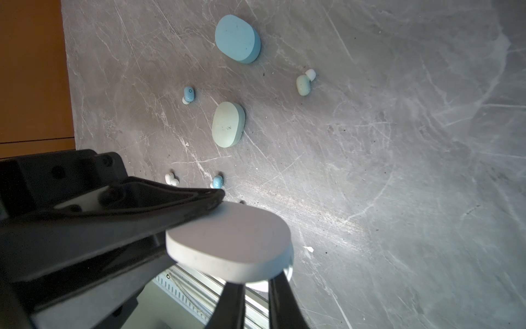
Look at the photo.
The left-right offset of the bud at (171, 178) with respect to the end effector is 16 centimeters to the left.
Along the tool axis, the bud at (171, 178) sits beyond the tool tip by 23 centimeters.
